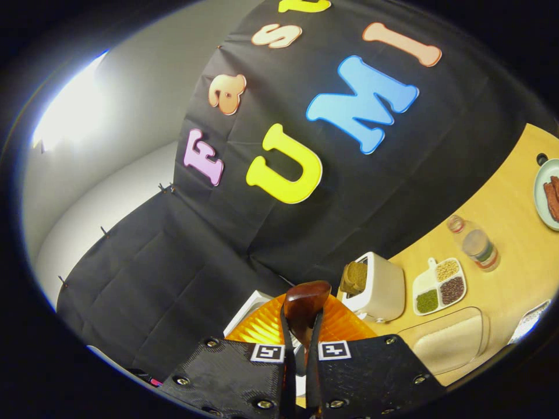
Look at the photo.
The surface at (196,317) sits 100.2 cm from the camera.
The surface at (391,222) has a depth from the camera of 62.9 cm.
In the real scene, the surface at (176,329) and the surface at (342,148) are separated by 148.7 cm, point to point.
